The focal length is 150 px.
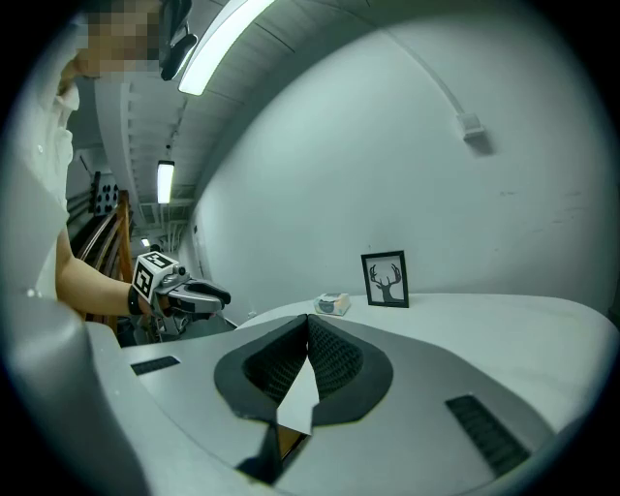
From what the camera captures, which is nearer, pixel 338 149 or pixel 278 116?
pixel 338 149

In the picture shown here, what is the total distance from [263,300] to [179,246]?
4.68m

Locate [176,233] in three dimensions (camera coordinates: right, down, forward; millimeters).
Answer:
(-3994, -367, 3530)

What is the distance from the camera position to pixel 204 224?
204.7 centimetres

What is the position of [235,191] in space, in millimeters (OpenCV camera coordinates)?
(-707, -530, 1282)

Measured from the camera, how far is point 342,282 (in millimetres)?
731

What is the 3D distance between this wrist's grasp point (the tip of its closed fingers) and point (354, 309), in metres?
0.51

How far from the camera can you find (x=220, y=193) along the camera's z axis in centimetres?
152.6

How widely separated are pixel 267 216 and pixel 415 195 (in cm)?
89.5

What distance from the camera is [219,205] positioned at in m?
1.58

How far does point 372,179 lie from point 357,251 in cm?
32.6

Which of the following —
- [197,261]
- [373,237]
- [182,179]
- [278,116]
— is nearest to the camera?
[373,237]

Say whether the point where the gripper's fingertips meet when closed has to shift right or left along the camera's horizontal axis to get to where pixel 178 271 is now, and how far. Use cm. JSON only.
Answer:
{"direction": "left", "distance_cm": 25.8}

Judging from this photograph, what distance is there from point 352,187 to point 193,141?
2066mm

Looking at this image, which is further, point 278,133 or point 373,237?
point 278,133

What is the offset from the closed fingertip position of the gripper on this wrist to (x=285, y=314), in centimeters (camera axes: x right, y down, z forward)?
(-10.0, 25.4, 51.3)

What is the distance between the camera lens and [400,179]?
1.637 ft

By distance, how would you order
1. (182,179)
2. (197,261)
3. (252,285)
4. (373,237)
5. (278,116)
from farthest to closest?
(197,261), (182,179), (252,285), (278,116), (373,237)

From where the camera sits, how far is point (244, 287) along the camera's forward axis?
144.7 centimetres

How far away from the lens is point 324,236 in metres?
0.76

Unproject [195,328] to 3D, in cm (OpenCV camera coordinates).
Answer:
(-199.0, 144.9, 197.4)

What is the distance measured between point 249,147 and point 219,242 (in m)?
1.22

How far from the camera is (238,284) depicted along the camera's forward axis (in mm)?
1534

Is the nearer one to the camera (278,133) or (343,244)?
(343,244)

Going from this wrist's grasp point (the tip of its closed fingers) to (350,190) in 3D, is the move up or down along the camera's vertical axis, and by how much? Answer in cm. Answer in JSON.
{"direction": "up", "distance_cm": 31.0}

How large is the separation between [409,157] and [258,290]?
1409mm

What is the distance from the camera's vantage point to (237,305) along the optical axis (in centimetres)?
168.3
